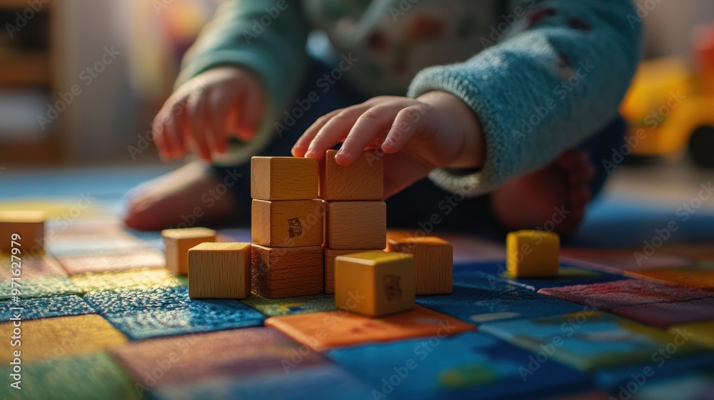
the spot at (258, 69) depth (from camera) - 75.1 cm
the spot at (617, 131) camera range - 75.5 cm
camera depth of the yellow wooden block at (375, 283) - 45.5 cm
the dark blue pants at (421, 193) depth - 77.8 cm
